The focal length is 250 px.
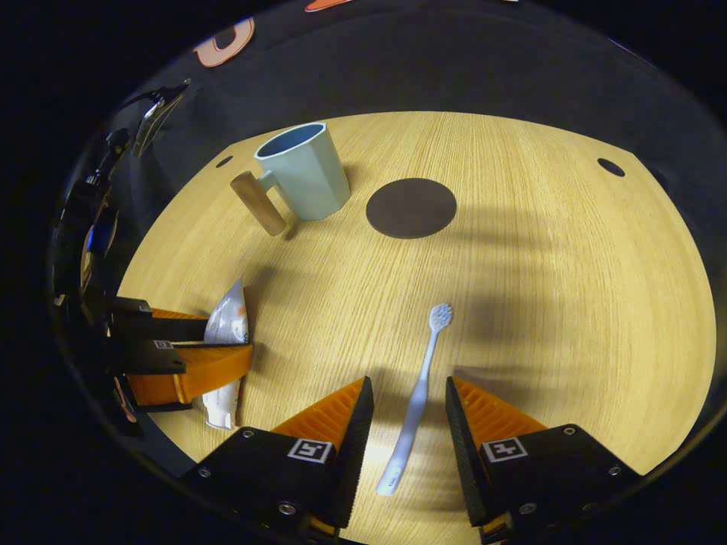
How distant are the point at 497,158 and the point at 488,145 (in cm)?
4.0

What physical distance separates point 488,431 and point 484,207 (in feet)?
0.68

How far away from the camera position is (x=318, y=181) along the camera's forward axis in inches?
8.12

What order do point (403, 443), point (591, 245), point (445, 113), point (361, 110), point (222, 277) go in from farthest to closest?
1. point (361, 110)
2. point (445, 113)
3. point (222, 277)
4. point (591, 245)
5. point (403, 443)

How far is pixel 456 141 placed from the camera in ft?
0.89

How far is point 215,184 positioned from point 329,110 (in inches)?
11.66

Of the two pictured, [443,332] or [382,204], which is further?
[382,204]

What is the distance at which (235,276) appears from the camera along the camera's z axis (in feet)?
0.78

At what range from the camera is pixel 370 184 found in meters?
0.25

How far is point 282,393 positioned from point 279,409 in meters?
0.02

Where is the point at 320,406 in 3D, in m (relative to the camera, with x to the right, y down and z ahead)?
(-0.026, 0.078, 0.109)

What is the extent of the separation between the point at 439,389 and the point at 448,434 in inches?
1.50

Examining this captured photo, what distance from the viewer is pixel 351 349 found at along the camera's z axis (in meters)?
0.17

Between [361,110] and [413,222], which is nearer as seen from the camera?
[413,222]

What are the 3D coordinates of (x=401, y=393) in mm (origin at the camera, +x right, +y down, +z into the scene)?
(22, 92, 141)

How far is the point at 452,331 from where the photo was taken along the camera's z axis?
15.3cm

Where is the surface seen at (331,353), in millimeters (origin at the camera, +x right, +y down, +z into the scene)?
(-25, 67, 168)

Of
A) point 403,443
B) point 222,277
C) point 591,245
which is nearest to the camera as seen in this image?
point 403,443

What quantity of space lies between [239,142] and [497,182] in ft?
2.12

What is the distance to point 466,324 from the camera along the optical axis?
0.15 m

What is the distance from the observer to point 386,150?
289mm

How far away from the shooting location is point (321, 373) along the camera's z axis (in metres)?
0.16

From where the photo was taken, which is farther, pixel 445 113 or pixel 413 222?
pixel 445 113
